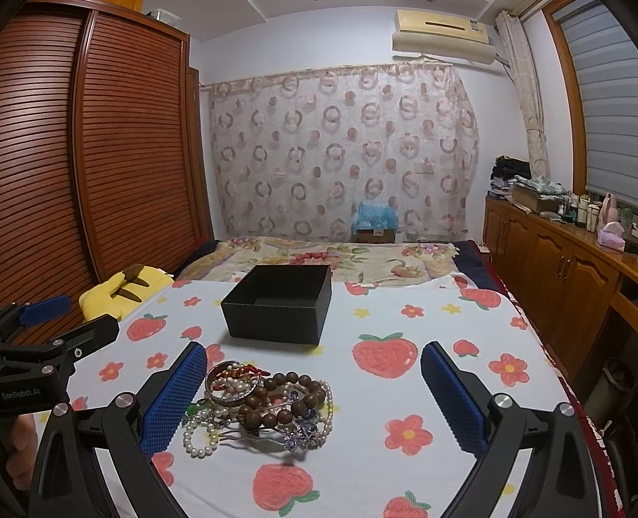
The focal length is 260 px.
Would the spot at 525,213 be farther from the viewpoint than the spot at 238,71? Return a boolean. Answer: false
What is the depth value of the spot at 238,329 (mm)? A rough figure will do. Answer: The camera is 337 millimetres from the spot at 238,329.
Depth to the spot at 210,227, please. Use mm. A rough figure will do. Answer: It's roughly 2330 millimetres from the lens.
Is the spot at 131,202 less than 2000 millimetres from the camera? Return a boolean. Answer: true
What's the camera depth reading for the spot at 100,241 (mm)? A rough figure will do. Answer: It's about 736 millimetres away.
